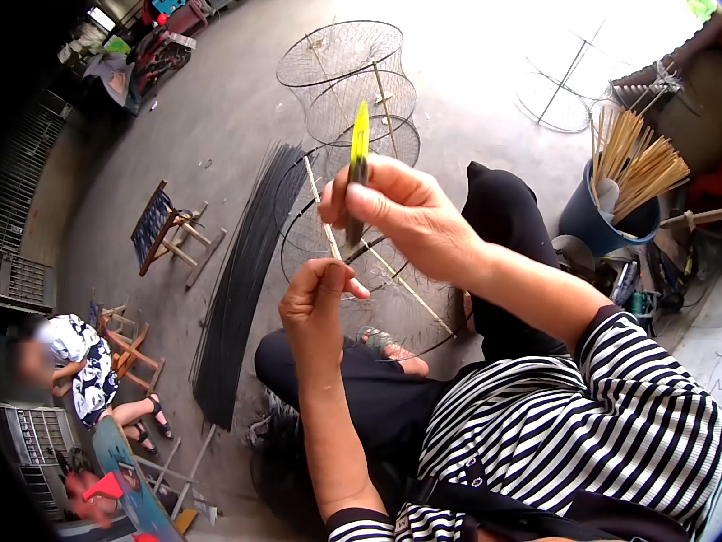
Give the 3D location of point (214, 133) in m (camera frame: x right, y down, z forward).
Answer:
(-0.854, -0.768, 1.281)

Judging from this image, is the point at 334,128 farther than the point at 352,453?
Yes

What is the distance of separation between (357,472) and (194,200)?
1365 millimetres

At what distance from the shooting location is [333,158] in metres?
0.924

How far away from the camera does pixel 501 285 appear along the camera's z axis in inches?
8.37

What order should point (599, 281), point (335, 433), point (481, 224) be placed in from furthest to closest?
point (599, 281)
point (481, 224)
point (335, 433)

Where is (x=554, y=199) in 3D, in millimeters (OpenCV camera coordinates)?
(601, -226, 696)

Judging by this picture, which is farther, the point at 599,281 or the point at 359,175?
the point at 599,281

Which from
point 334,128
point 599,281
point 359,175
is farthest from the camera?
point 334,128

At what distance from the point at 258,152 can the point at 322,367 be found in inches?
44.84

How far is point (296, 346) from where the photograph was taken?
0.249 meters

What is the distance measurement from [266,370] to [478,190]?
1.425ft

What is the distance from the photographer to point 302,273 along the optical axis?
0.249 m

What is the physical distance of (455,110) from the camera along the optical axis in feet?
2.812

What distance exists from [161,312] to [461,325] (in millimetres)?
1320

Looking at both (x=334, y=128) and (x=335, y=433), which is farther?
(x=334, y=128)

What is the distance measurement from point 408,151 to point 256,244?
62.3cm

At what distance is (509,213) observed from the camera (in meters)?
0.346

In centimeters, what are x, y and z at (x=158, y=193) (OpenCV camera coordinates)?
(-82.5, -30.4, 87.3)

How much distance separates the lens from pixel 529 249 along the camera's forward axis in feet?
1.089

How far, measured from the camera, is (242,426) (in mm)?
838

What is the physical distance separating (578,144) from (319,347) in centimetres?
108.6

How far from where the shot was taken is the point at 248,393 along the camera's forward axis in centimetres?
88.2
